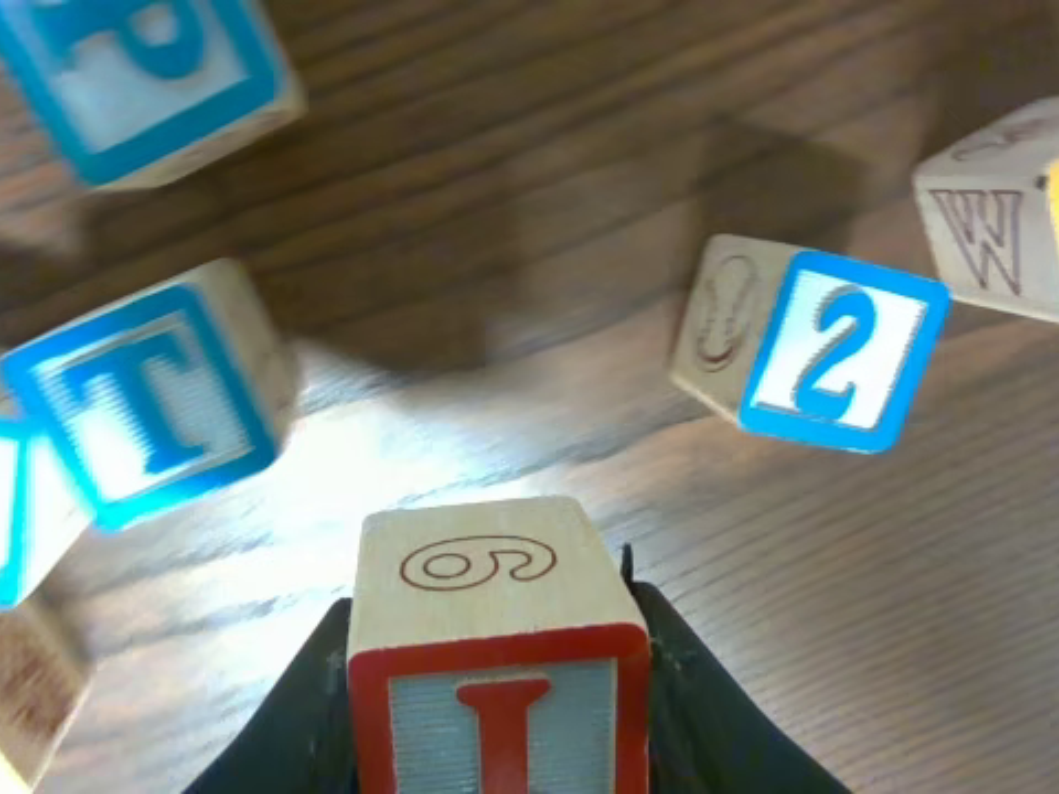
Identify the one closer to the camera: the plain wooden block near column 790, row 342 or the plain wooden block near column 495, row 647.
The plain wooden block near column 495, row 647
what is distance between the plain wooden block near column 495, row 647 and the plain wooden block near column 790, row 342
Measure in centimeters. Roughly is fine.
~7 centimeters
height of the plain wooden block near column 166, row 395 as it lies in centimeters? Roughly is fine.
~3 centimeters
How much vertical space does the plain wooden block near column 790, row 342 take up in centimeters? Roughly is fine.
~3 centimeters
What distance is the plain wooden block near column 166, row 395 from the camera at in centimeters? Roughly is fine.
~10 centimeters
